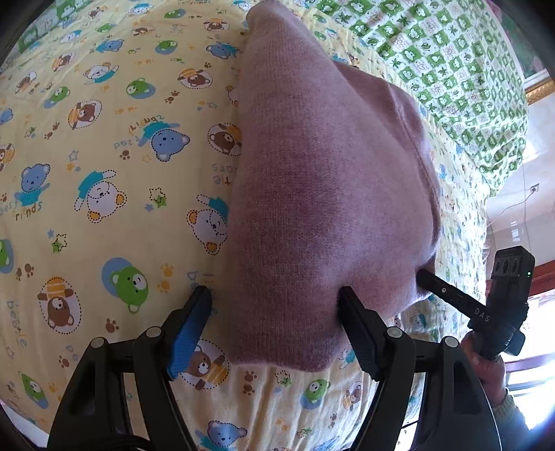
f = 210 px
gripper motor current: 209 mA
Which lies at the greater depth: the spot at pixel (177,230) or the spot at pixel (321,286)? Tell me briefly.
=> The spot at pixel (177,230) is farther.
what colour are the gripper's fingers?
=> the gripper's fingers are black.
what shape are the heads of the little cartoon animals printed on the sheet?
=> they're mostly round.
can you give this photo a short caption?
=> gripper reaching for fabric on a cartoon-print sheet
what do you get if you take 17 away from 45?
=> 45 minus 17 is 28.
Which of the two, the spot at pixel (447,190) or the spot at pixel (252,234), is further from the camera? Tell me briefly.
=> The spot at pixel (447,190), it's more distant.
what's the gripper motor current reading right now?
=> the gripper motor current is 209 mA.
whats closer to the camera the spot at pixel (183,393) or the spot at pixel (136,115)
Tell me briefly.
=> The spot at pixel (183,393) is nearer the lens.
